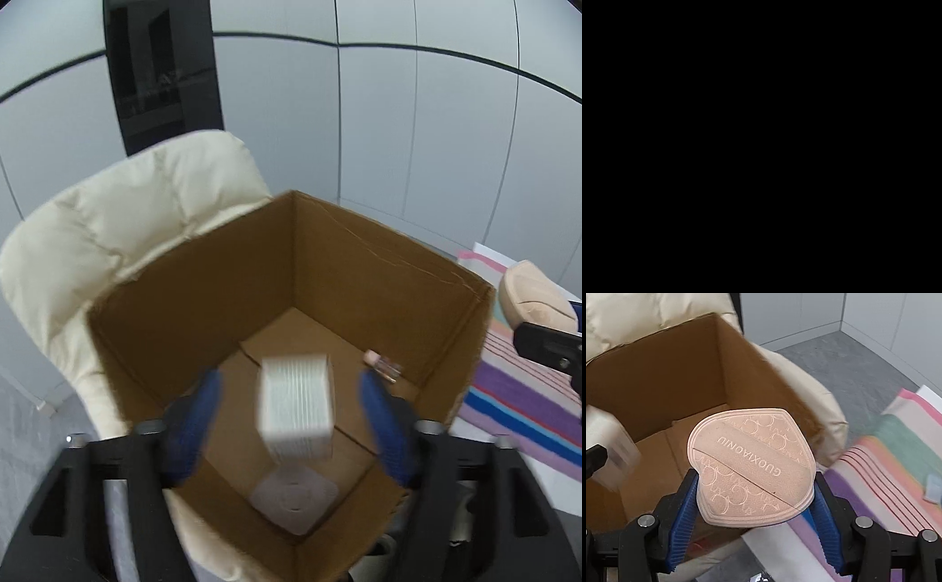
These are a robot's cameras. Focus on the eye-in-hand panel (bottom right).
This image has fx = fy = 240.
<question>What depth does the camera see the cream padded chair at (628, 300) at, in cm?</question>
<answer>40.2 centimeters</answer>
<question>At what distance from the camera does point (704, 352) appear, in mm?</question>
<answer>383 millimeters</answer>
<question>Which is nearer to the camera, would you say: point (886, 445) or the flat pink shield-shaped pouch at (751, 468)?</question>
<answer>the flat pink shield-shaped pouch at (751, 468)</answer>
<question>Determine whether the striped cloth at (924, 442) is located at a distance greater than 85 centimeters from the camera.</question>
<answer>no</answer>
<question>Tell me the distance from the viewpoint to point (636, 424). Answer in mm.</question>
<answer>416 millimeters</answer>
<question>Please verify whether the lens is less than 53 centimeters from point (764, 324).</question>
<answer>no</answer>
